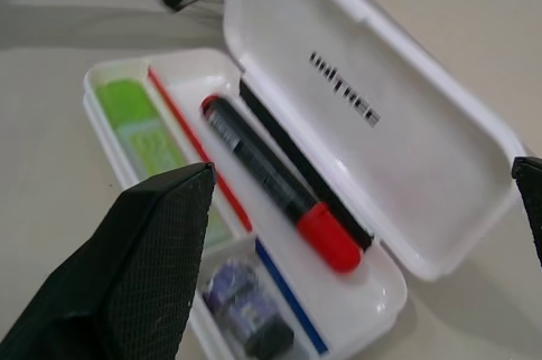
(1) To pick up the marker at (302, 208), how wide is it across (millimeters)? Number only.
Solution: 17
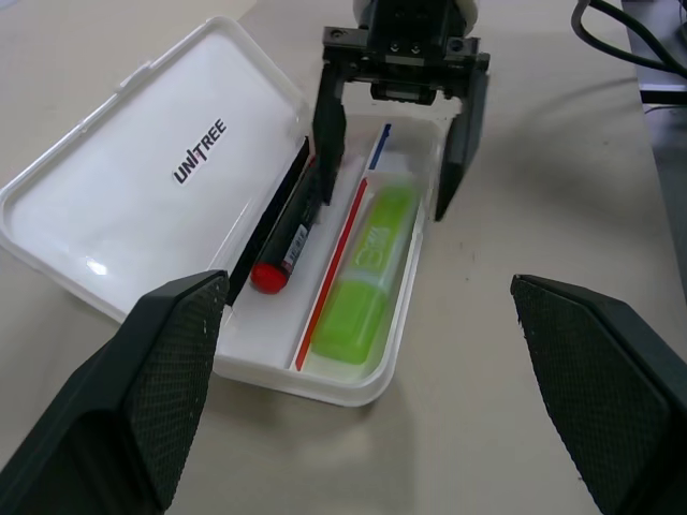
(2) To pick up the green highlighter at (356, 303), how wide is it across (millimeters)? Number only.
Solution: 25
